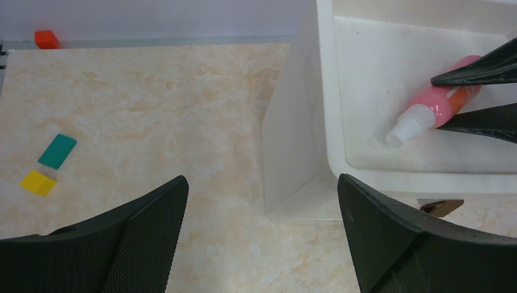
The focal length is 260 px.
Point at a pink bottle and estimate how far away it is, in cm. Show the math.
Location: (438, 102)
Opposite edges: (417, 94), (441, 124)
Apparent size = √((441 - 417)² + (124 - 94)²) = 38 px
True size ≈ 3.1 cm
Distance from the camera = focal length · true size / apparent size = 260 · 3.1 / 38 = 21.2 cm
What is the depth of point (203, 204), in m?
0.409
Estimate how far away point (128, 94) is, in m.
0.456
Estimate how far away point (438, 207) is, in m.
0.245
